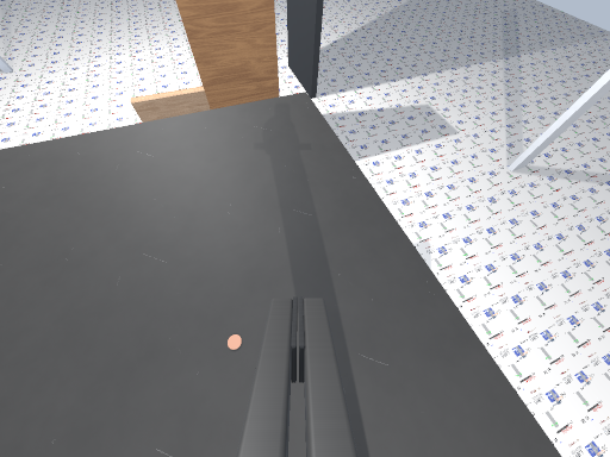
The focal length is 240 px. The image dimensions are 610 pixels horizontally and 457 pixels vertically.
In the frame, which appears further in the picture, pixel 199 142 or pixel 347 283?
pixel 199 142

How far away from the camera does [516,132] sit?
168.0 centimetres

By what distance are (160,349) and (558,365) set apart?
137.0 centimetres

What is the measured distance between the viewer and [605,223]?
4.254 feet

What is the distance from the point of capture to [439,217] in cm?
127.8

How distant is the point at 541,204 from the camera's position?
1.35 metres

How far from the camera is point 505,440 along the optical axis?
323 mm

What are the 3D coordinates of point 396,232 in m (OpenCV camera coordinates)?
(0.185, 0.008, 0.489)

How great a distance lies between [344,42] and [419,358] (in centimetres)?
280.1

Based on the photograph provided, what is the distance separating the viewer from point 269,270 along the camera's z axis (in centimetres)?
43.7

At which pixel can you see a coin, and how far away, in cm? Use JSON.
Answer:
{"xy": [234, 342], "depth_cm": 37.2}

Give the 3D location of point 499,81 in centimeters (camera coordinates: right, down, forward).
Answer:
(165.1, -124.7, 203.7)

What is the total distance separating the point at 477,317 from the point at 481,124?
56.12 inches

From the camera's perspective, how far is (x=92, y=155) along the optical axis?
570 mm

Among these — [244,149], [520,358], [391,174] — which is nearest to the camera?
[244,149]

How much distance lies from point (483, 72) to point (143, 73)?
285.7 cm

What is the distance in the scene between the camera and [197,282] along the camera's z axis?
42.0 centimetres

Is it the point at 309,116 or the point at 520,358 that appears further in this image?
the point at 520,358
